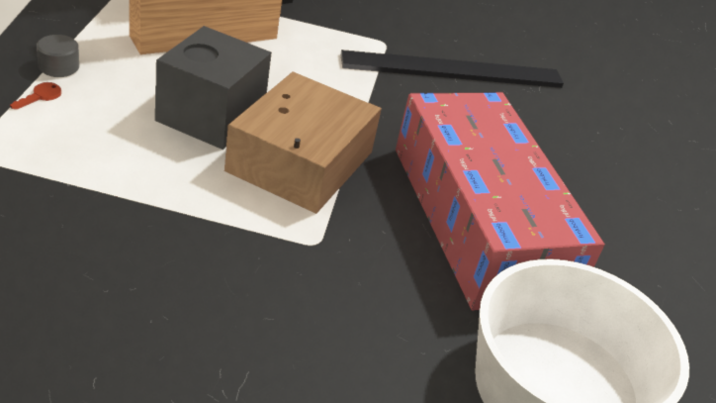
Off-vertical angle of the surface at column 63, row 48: 89°
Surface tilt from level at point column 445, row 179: 90°
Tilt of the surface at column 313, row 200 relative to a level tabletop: 89°
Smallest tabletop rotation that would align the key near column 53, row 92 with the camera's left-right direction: 53°
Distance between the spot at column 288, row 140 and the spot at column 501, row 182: 15.0 cm
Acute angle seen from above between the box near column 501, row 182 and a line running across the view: 75°
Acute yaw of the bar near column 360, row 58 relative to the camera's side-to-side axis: 6°
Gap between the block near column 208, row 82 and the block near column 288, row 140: 1.5 cm
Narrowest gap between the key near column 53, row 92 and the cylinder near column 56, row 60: 1.1 cm
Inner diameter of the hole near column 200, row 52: 2.6 cm
